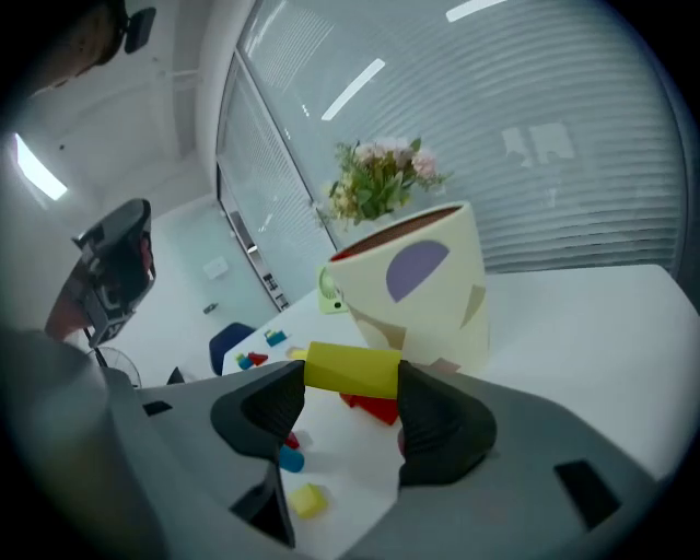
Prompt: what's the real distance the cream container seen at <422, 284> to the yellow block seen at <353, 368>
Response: Close to 7.8 cm.

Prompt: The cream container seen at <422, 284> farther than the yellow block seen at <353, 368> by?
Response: Depth difference is 2.8 cm.

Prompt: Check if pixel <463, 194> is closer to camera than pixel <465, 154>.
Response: No

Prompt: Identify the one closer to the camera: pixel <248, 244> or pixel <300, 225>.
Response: Looks like pixel <300, 225>.

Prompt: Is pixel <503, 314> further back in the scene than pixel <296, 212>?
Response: No

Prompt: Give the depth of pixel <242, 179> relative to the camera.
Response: 101.1 cm.

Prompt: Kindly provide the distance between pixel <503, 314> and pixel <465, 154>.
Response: Somewhere around 32.5 cm.

